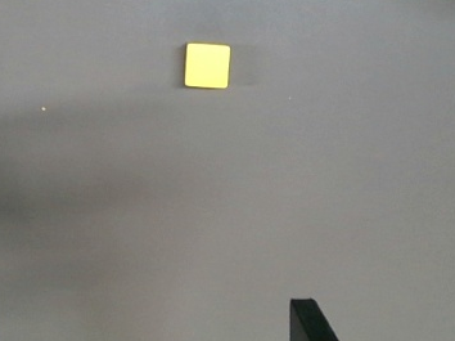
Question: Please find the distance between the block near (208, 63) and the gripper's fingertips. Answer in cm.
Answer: 43.2cm in a straight line.

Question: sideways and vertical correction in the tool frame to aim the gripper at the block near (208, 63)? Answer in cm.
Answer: The gripper should go 5.2cm to the right and 8.6cm up.

